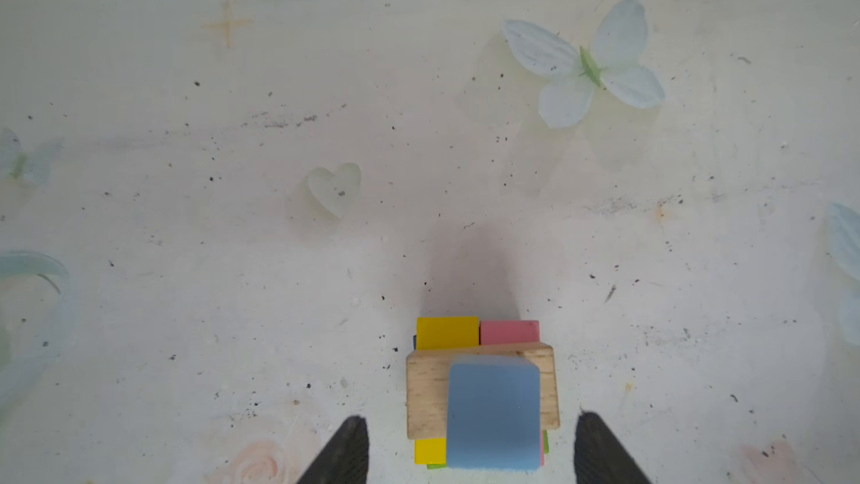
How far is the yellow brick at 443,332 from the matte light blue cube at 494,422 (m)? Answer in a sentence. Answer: A string stretched from the yellow brick at 443,332 to the matte light blue cube at 494,422 would measure 0.072m.
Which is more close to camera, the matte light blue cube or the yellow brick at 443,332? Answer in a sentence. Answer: Looking at the matte light blue cube and the yellow brick at 443,332, the camera sits closer to the matte light blue cube.
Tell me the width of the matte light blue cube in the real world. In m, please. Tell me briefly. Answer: Edge to edge, the matte light blue cube spans 0.028m.
